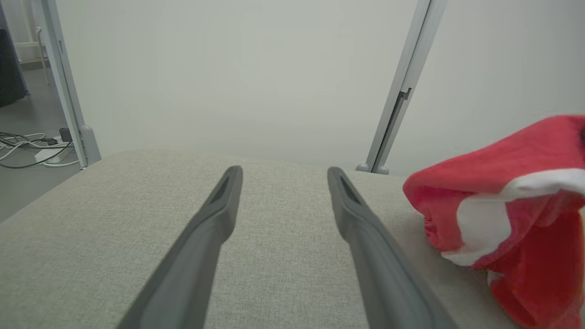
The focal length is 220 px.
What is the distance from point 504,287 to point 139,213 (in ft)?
1.402

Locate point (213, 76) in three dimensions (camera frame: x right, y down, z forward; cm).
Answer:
(-23.6, -24.4, 67.1)

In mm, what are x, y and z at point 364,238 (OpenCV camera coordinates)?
(22, 25, 69)

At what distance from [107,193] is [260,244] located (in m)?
0.241

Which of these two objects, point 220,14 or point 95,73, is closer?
point 220,14

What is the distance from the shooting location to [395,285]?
0.055m

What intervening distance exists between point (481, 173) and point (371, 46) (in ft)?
1.742

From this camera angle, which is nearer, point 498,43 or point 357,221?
point 357,221

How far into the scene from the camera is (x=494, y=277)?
0.239m

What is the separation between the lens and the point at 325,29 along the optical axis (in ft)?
1.948

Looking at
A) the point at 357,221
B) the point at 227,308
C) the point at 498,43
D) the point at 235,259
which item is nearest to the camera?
the point at 357,221

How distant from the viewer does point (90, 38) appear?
644 millimetres

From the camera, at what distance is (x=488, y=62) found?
0.596 meters

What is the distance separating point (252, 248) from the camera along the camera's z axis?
0.254 meters

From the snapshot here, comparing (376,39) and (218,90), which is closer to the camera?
(376,39)

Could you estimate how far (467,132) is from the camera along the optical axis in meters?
0.689

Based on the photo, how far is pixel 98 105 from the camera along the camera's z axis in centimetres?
74.3

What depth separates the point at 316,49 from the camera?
2.023ft

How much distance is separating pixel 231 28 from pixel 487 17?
672mm

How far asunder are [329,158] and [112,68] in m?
0.749

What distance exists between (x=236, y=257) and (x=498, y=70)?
2.669 ft

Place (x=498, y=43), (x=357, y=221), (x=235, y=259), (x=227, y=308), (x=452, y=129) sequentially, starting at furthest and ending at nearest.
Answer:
(x=452, y=129) → (x=498, y=43) → (x=235, y=259) → (x=227, y=308) → (x=357, y=221)

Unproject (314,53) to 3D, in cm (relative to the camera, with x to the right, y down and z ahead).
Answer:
(6.3, -29.0, 62.3)
